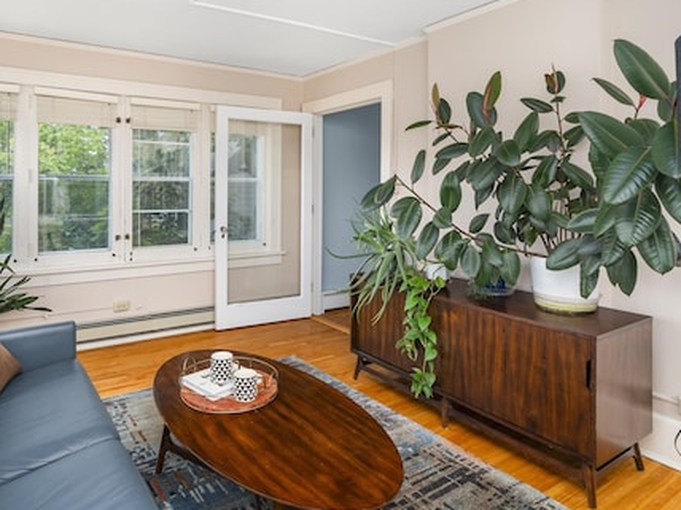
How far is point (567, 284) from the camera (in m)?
2.375
